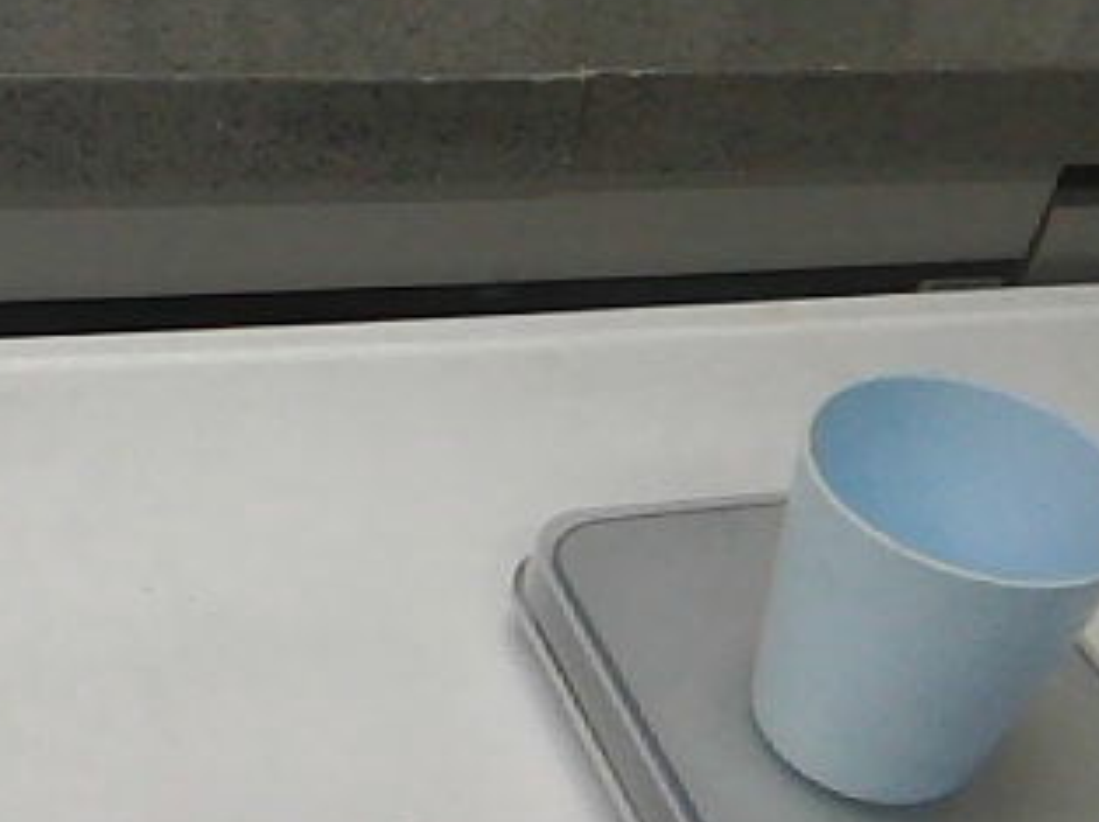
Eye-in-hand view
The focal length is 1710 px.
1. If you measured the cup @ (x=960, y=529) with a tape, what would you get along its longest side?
Best guess, 4.0 in.
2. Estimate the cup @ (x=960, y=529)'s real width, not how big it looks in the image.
I'd say 2.6 in.
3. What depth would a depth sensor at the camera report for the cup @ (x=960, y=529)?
Close to 16.6 in.
